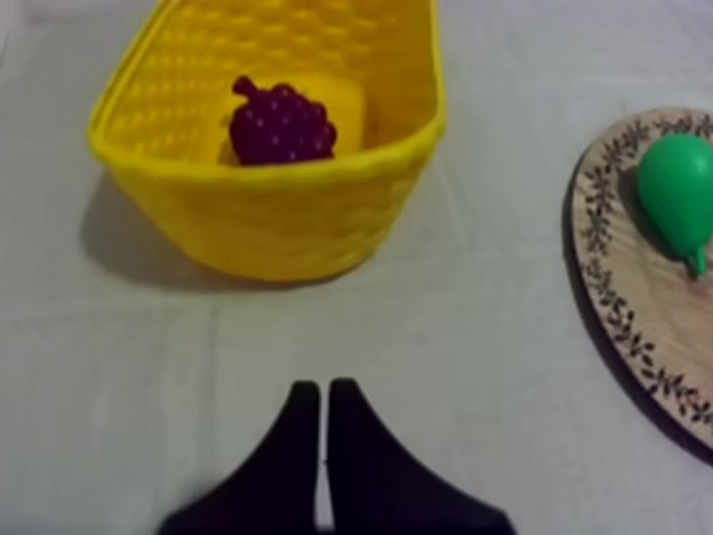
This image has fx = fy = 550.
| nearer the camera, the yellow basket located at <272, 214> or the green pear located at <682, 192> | yellow basket |
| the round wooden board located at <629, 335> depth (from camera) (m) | 0.308 |
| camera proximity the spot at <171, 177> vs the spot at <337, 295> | spot at <171, 177> |
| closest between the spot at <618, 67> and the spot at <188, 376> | spot at <188, 376> |
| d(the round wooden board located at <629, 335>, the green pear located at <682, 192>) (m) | 0.105 |
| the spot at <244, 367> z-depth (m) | 0.312 |
